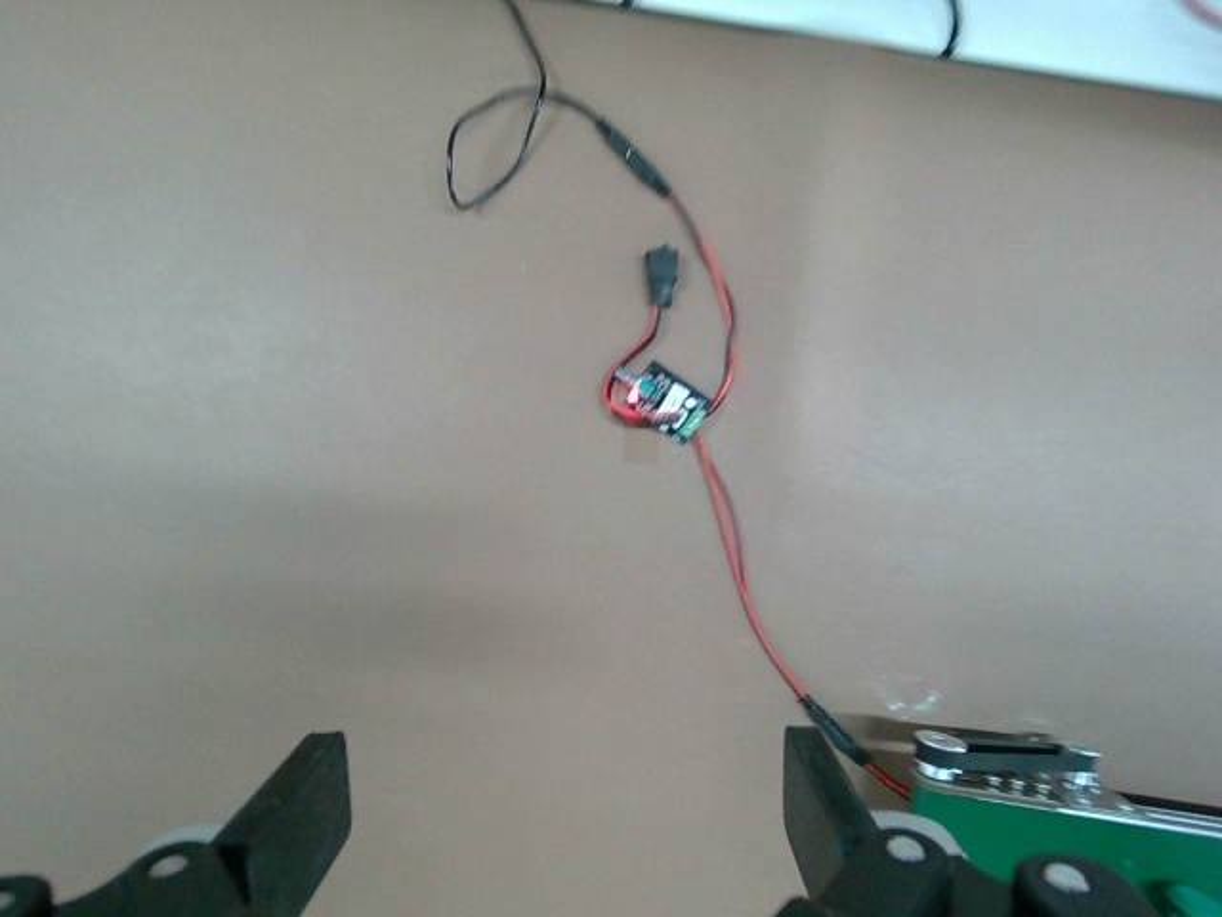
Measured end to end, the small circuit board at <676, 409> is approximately 51 millimeters.
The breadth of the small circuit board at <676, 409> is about 36 millimeters.
